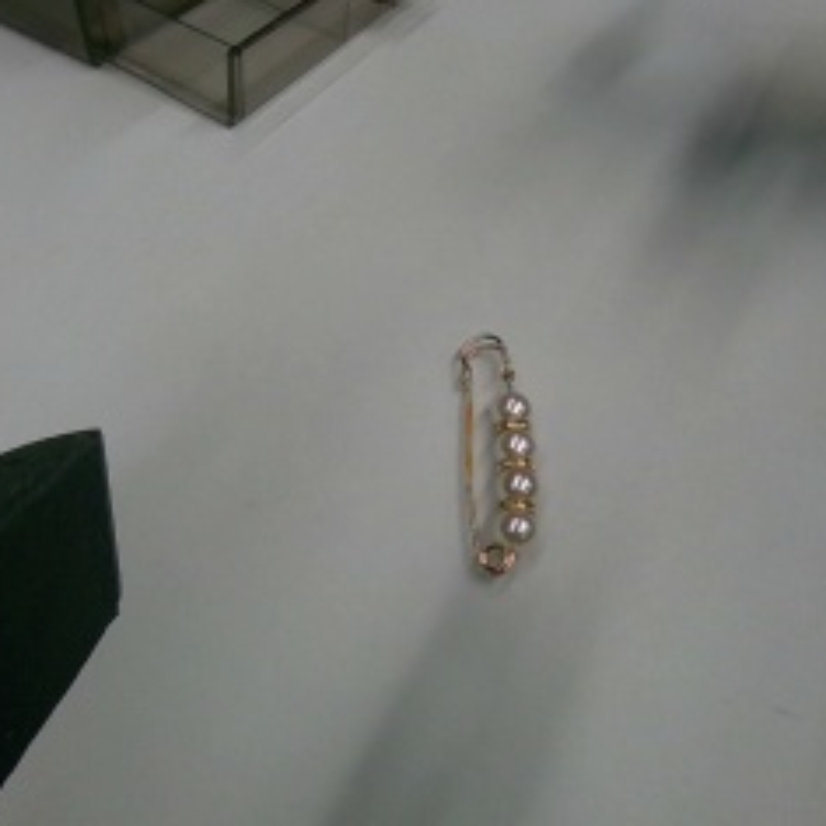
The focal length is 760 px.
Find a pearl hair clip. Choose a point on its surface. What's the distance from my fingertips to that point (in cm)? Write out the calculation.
Where the fingertips would meet: pixel (481, 456), depth ≈ 11.4 cm
Pearl hair clip: pixel (495, 554), depth ≈ 20.1 cm
Forward = object depth − fingertip depth = 20.1 − 11.4 = 8.7 cm
Right of the fingertips ≈ 1.1 cm
Down from the fingertips ≈ 3.2 cm
Total distance = √(forward² + right² + down²) = √(8.7² + 1.1² + 3.2²) = 9.3 cm
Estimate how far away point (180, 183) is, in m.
0.268
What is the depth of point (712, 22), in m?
0.380
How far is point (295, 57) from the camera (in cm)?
30.0
